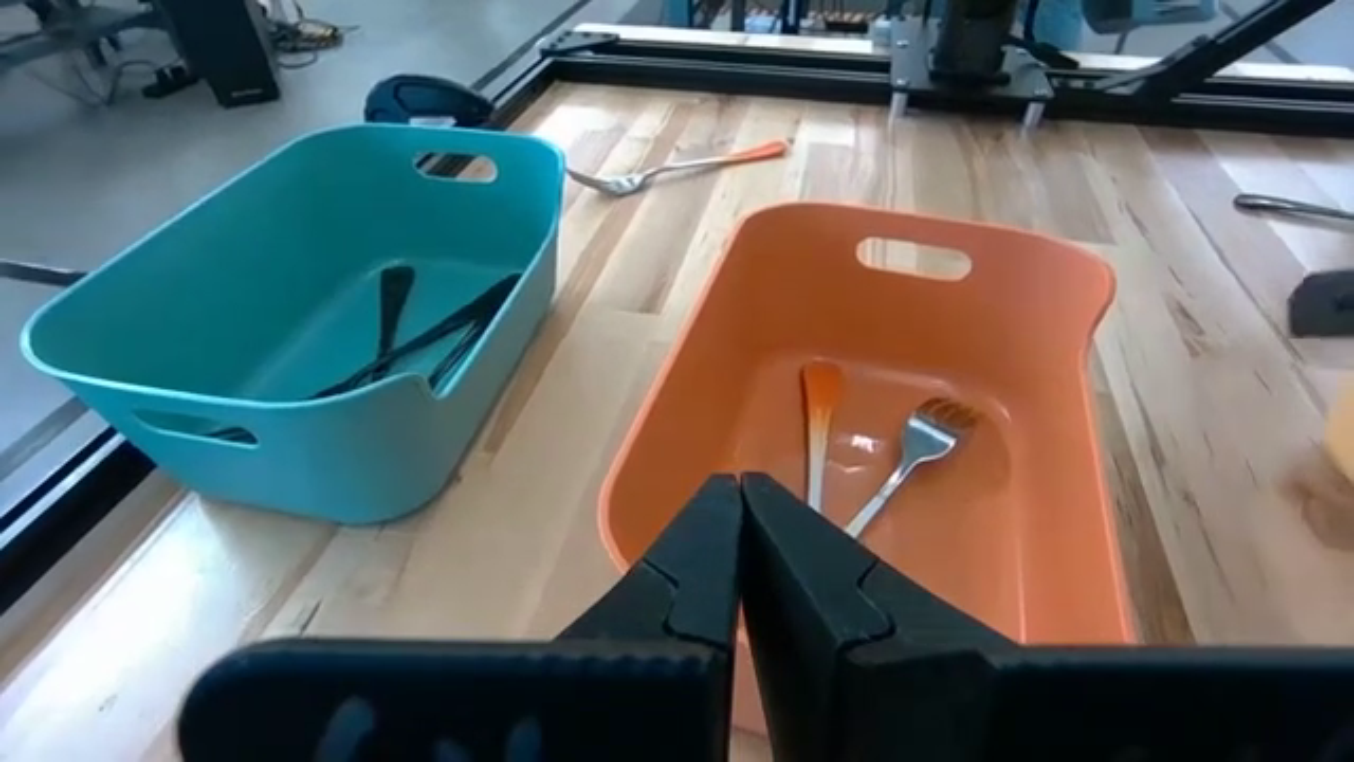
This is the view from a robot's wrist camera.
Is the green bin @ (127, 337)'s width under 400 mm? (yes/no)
yes
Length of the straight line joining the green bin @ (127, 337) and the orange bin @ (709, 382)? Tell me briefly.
The distance is about 231 mm.
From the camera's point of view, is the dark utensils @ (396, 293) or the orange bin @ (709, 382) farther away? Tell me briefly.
The farther one is the dark utensils.
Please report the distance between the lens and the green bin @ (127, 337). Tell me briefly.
It's roughly 268 mm from the lens.
